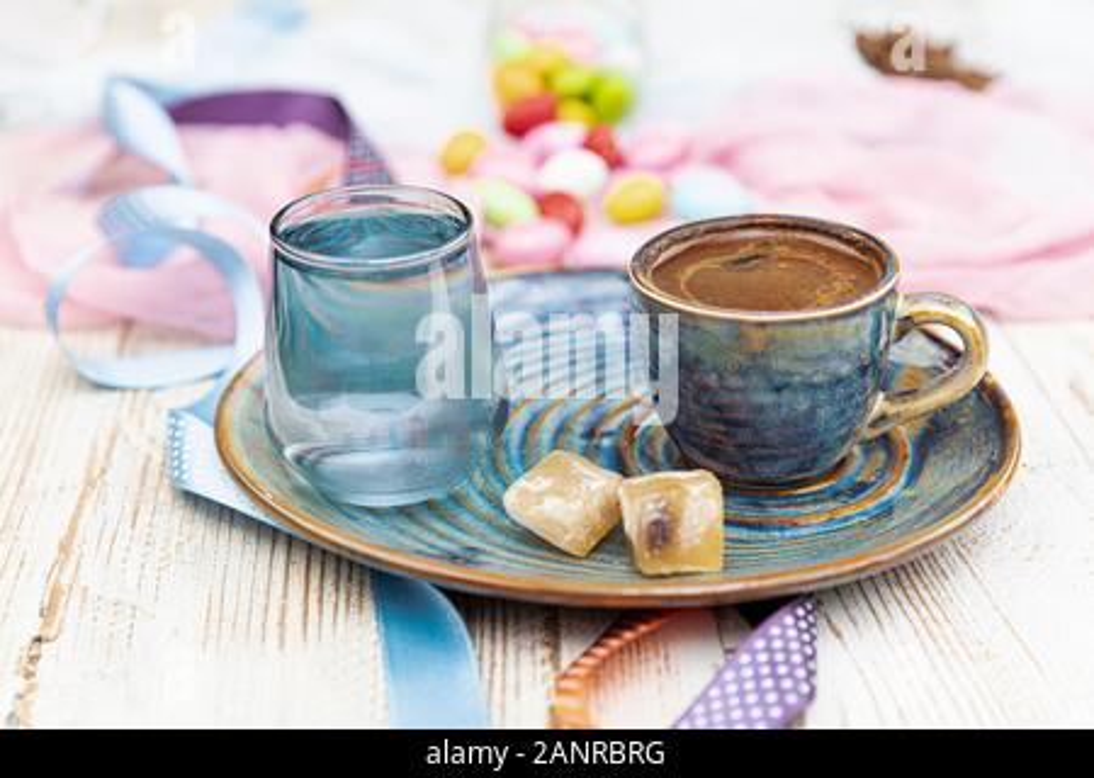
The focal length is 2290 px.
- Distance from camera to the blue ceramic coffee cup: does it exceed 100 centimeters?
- no
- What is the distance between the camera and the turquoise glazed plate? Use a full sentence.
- From the viewpoint of this photo, the turquoise glazed plate is 63.0 centimeters away.
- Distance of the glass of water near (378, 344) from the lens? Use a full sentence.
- The estimated depth of the glass of water near (378, 344) from the camera is 58.0 centimeters.
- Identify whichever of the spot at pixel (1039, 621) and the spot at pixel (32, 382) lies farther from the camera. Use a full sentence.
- Of the spot at pixel (1039, 621) and the spot at pixel (32, 382), the camera is farther from the spot at pixel (32, 382).
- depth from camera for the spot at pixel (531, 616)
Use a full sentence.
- From the look of it, the spot at pixel (531, 616) is 57.3 centimeters from the camera.
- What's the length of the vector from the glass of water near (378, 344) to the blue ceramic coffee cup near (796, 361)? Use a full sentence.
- The real-world distance between the glass of water near (378, 344) and the blue ceramic coffee cup near (796, 361) is approximately 10.5 centimeters.
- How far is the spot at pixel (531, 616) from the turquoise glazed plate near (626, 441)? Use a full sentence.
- The distance from the spot at pixel (531, 616) to the turquoise glazed plate near (626, 441) is 7.5 centimeters.
